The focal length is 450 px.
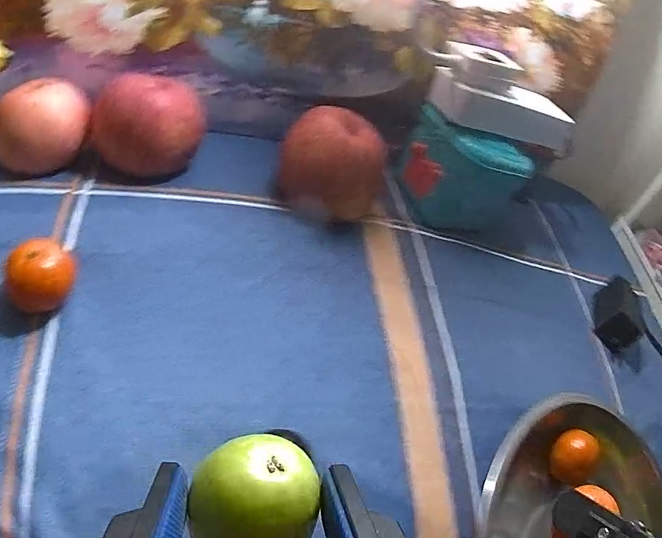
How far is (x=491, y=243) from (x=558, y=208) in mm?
194

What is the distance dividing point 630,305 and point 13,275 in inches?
19.07

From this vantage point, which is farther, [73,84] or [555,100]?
[555,100]

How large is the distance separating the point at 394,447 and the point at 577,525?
0.376 feet

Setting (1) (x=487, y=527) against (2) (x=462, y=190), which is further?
(2) (x=462, y=190)

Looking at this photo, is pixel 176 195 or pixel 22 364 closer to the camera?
pixel 22 364

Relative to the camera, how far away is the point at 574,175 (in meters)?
0.564

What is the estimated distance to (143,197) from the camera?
0.275 meters

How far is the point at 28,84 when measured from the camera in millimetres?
239

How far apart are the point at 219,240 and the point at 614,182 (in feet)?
1.979

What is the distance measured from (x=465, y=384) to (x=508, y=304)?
0.101 m

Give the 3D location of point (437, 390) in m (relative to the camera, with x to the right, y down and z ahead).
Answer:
(0.066, 0.071, 0.261)

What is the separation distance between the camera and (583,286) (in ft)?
1.379

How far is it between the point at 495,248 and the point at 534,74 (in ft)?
0.571

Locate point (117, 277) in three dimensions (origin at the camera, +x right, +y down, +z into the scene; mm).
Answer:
(-118, 2, 231)

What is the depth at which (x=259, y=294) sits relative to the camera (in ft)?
0.845

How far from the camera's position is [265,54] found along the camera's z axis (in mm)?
317

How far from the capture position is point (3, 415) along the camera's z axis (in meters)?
0.161

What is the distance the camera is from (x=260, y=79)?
33.0 cm

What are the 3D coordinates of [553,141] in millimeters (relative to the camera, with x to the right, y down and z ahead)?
(188, -113, 337)

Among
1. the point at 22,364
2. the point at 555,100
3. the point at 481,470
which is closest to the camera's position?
the point at 22,364

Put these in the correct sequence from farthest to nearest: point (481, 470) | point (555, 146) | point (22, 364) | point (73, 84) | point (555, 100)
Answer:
1. point (555, 100)
2. point (555, 146)
3. point (73, 84)
4. point (481, 470)
5. point (22, 364)

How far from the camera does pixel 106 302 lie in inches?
8.65
